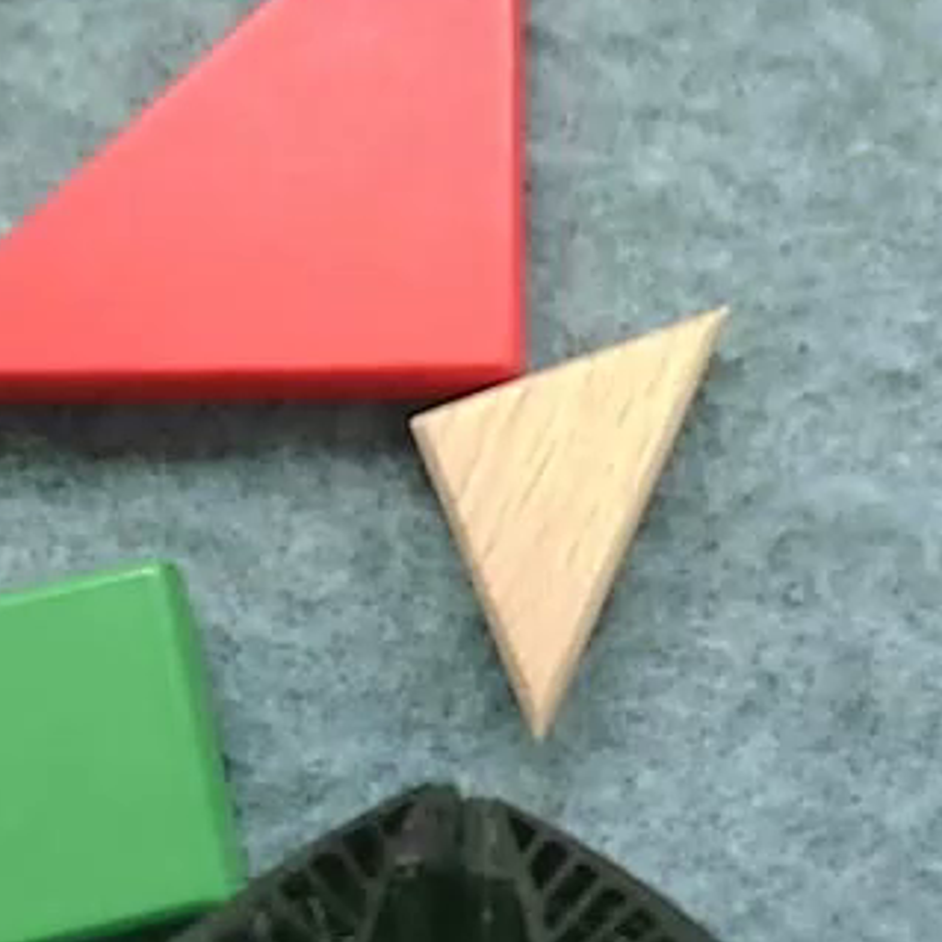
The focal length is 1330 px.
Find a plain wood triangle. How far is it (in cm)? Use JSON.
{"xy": [550, 459], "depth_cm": 13.1}
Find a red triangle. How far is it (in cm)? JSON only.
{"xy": [299, 228], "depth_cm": 13.7}
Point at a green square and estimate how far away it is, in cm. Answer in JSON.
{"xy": [25, 739], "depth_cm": 12.8}
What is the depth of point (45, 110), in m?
0.149
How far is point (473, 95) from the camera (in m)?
0.139
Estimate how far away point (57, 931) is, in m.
0.125
